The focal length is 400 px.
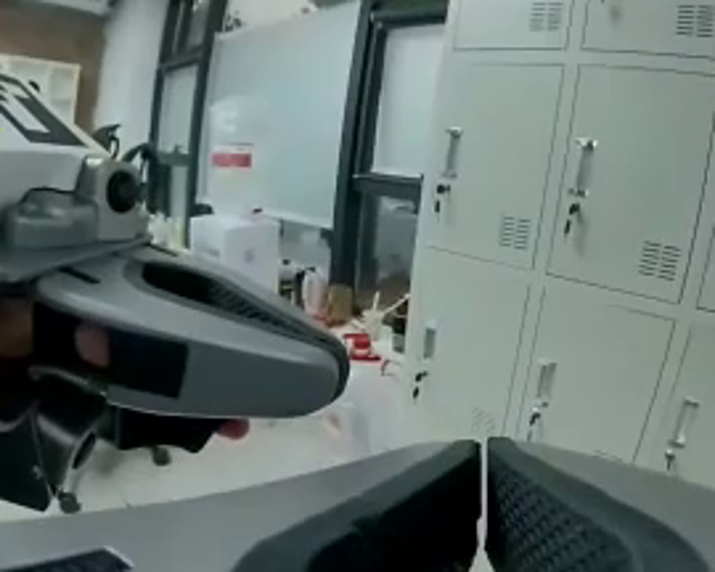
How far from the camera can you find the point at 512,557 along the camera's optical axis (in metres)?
0.087

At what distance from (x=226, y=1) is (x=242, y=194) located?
217.9 cm

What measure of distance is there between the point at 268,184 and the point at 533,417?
1.459 metres

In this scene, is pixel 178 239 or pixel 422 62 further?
pixel 178 239

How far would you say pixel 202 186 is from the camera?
312.6cm

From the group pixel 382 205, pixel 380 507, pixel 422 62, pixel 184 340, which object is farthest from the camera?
pixel 382 205

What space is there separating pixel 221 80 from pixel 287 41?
80.0 centimetres

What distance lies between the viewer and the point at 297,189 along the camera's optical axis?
7.733 feet

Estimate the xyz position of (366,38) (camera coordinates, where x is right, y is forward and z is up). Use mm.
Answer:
(-12, 1771, 1193)

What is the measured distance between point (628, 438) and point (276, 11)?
9.658ft

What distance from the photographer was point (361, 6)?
69.17 inches

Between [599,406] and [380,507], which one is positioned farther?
[599,406]

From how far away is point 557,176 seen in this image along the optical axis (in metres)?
0.675

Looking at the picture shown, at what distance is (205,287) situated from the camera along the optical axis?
189 millimetres

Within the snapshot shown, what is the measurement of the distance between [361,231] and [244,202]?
60.8 cm

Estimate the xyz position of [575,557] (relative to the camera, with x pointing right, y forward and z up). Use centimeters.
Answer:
(3.9, 6.3, -5.5)

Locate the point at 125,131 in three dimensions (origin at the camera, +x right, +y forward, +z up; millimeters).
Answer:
(-2224, 3578, 1357)

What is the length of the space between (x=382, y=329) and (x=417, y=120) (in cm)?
96.3

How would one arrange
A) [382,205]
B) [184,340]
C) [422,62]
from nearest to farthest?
[184,340] → [422,62] → [382,205]

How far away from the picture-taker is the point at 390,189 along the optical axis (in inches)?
72.74

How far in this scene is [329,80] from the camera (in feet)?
6.798

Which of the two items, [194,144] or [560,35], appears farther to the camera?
[194,144]

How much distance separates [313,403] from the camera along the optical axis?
14.6 centimetres
